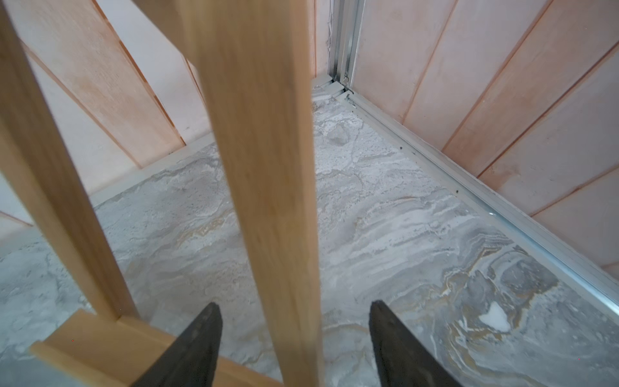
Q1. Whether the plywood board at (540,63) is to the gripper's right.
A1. Yes

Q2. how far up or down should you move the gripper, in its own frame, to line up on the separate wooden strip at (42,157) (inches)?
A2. 2.4 inches up

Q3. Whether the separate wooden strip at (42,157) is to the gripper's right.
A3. No

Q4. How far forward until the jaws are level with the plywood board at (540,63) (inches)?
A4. 6.6 inches

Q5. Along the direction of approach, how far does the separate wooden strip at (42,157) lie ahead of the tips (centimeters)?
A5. 1.6 centimeters

